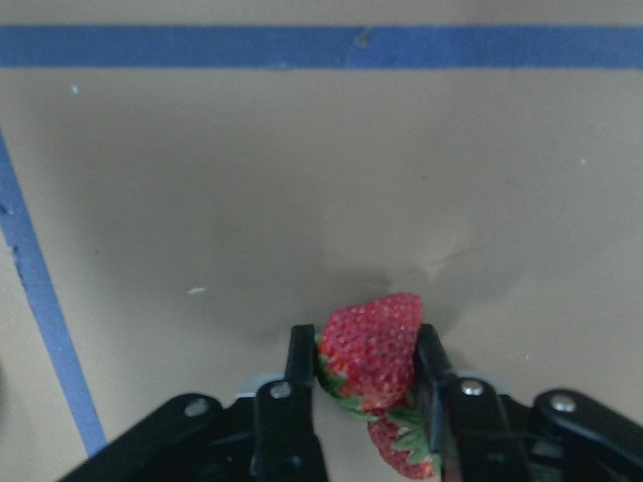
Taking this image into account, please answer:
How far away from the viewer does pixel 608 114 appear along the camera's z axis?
4.86 inches

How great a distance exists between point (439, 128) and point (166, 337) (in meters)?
0.11

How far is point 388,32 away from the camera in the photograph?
0.369 ft

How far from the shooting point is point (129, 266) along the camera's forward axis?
145 mm

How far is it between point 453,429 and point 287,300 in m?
0.07

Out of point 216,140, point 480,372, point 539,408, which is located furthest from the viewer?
point 480,372

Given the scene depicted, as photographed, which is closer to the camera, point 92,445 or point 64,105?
point 64,105

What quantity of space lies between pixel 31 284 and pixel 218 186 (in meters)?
0.07

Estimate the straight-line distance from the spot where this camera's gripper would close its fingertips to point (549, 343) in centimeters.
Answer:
6.5

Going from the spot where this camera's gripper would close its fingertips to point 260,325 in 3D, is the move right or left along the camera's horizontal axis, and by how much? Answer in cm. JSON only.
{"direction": "left", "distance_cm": 3.4}

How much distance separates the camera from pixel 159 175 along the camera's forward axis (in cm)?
13.0

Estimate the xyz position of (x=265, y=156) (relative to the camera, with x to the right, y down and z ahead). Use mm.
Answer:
(-17, -23, 128)

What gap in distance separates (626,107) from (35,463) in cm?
24.6

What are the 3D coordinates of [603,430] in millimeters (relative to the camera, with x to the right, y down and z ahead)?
(56, 39, 95)

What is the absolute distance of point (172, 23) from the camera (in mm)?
111

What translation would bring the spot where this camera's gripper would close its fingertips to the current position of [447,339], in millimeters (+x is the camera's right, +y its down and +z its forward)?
(29, -4, 2)

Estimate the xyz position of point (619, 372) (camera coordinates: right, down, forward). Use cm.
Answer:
(10.6, 4.8, 17.1)

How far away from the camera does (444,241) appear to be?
0.14 meters

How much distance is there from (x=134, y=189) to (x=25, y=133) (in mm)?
30

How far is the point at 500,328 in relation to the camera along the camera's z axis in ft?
0.52

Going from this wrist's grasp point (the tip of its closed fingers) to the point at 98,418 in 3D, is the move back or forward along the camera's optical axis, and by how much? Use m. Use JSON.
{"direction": "forward", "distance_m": 0.020}

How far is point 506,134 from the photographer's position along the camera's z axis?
126mm

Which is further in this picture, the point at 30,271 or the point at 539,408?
the point at 30,271

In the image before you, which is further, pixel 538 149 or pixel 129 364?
pixel 129 364

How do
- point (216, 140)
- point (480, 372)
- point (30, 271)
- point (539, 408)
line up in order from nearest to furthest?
point (539, 408)
point (216, 140)
point (30, 271)
point (480, 372)

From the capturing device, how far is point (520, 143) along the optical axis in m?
0.13

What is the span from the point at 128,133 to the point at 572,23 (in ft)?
0.38
